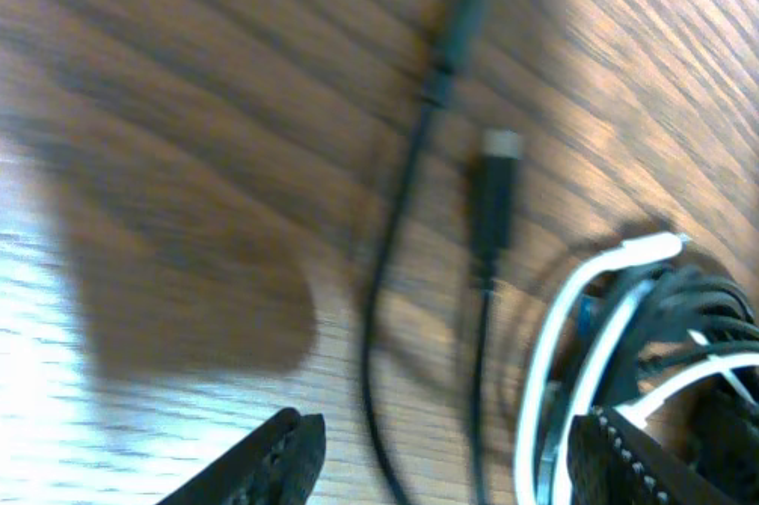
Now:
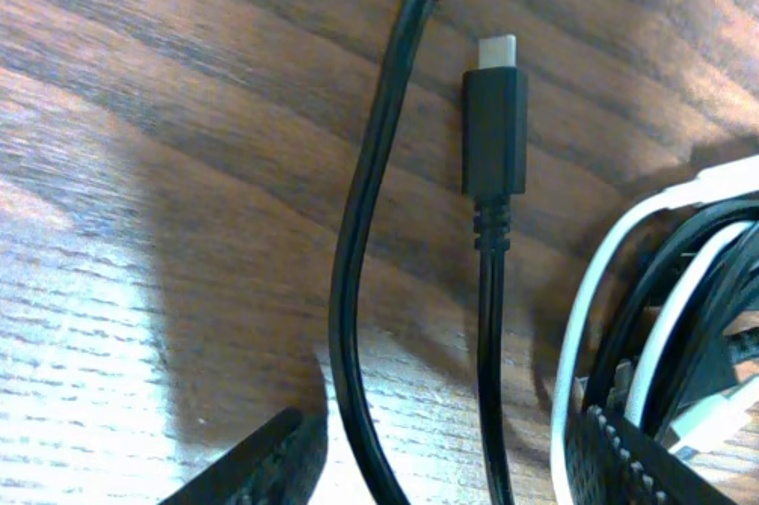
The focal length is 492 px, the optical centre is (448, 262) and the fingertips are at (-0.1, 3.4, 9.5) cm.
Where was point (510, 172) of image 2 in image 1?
[503, 234]
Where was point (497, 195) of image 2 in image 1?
[490, 249]
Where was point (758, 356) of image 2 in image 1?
[651, 376]
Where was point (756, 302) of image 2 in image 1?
[656, 337]
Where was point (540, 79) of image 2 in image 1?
[528, 165]
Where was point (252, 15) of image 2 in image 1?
[327, 97]
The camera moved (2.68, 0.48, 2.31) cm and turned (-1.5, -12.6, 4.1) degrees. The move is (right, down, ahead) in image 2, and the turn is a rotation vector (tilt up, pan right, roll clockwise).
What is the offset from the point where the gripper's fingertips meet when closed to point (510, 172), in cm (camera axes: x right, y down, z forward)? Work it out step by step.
Same point in image 1: (503, 234)
Lens distortion: small
Corrected for the turn = (503, 234) rotated by (1.5, 12.6, -4.1) degrees = (615, 211)
Disparity in x = 615 − 510 = 105 px
Pixels from centre = 615 − 448 = 167 px
Depth = (focal length × move right − pixels from centre × move ahead) / disparity = (492 × 2.68 − 167 × 2.31) / 105 = (1318.56 − 385.77) / 105 = 932.79 / 105 = 8.9 cm
Right of the camera = (x − centre x) × depth / focal length = (510 − 448) × 8.9 / 492 = 1.1 cm
Down from the camera = (y − centre y) × depth / focal length = (172 − 262) × 8.9 / 492 = -1.6 cm
Offset = (right, down, depth) − fingertips = (1.1, -1.6, 8.9) − (-0.1, 3.4, 9.5) = (1.2, -5.0, -0.6) cm
Between the fingers? no
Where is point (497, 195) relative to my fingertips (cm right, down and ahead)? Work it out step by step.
Same point in image 1: (490, 249)
Lens distortion: small
Corrected for the turn = (490, 249) rotated by (1.5, 12.6, -4.1) degrees = (601, 228)
Disparity in x = 601 − 497 = 104 px
Pixels from centre = 601 − 448 = 153 px
Depth = (focal length × move right − pixels from centre × move ahead) / disparity = (492 × 2.68 − 153 × 2.31) / 104 = (1318.56 − 353.43) / 104 = 965.13 / 104 = 9.3 cm
Right of the camera = (x − centre x) × depth / focal length = (497 − 448) × 9.3 / 492 = 0.9 cm
Down from the camera = (y − centre y) × depth / focal length = (195 − 262) × 9.3 / 492 = -1.3 cm
Offset = (right, down, depth) − fingertips = (0.9, -1.3, 9.3) − (-0.1, 3.4, 9.5) = (1.0, -4.7, -0.2) cm
Between the fingers? no
